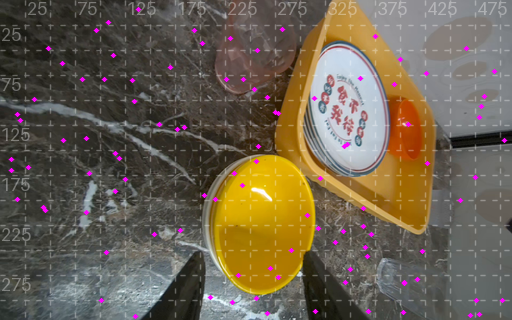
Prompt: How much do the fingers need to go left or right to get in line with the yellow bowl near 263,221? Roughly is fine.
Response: 13 millimetres right

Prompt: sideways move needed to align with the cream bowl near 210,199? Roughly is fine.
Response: 34 millimetres left

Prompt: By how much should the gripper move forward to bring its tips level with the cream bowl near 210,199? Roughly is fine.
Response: 60 millimetres

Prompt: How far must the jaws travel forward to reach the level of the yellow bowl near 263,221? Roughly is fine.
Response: 90 millimetres

